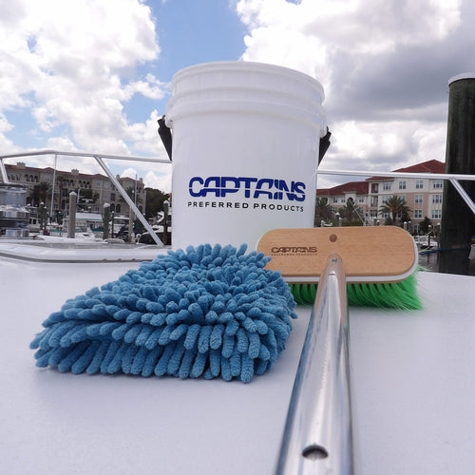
Based on the photo, the length of the bucket lid rim is estimated at 25.8 cm.
The picture puts the bucket lid rim at a depth of 112.3 cm.
The real width of the white bucket is roughly 32.8 cm.
The distance between the lens and the wooden brush block is 104.1 cm.
Lengthwise, the wooden brush block comes in at around 25.8 cm.
Relative to the camera, the white bucket sits at a depth of 112.6 cm.
